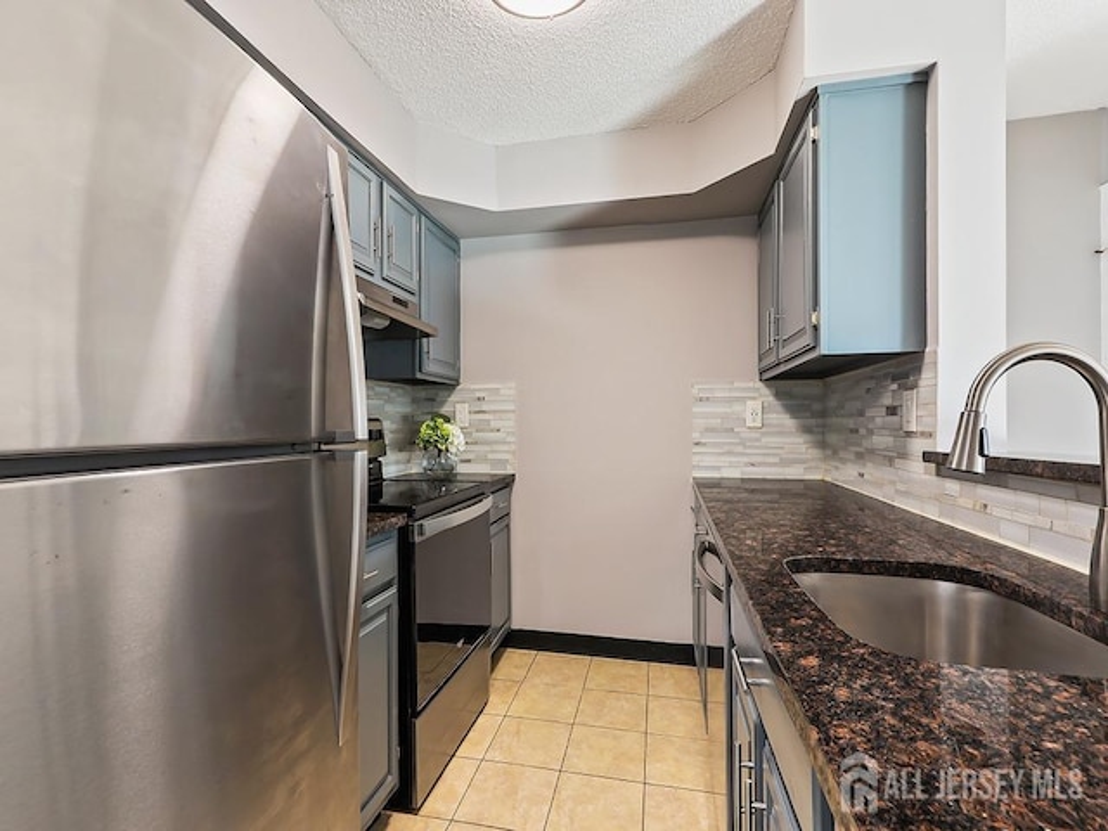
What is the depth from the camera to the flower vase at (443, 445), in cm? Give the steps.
Opposite edges: (439, 414), (439, 474)
Physical span across the view ≈ 29.4 cm
Span in the image = 474 - 414 = 60 px
Focal length ≈ 510 px
Distance = focal length * physical span / span in the image = 510 * 29.4 / 60 = 249.9 cm
